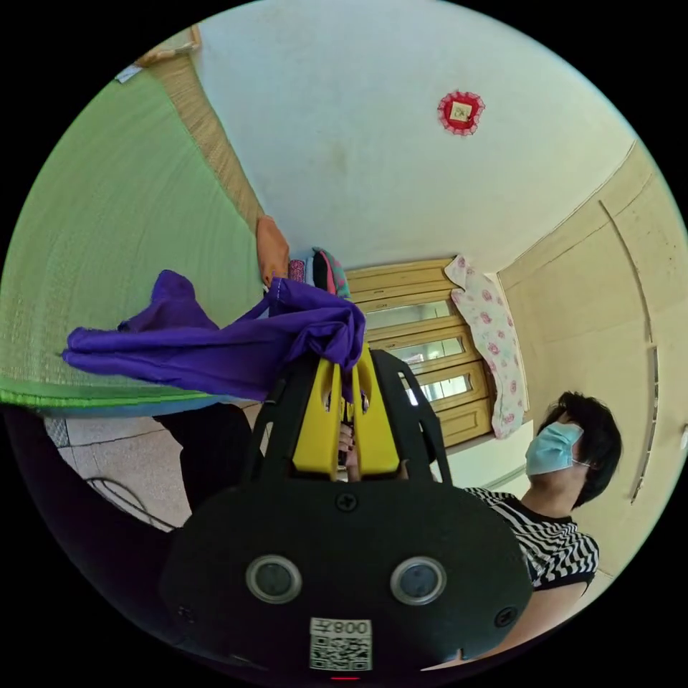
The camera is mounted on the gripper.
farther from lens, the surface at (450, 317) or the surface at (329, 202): surface at (450, 317)
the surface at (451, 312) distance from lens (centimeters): 254
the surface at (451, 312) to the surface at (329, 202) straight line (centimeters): 208
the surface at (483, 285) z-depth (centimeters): 242
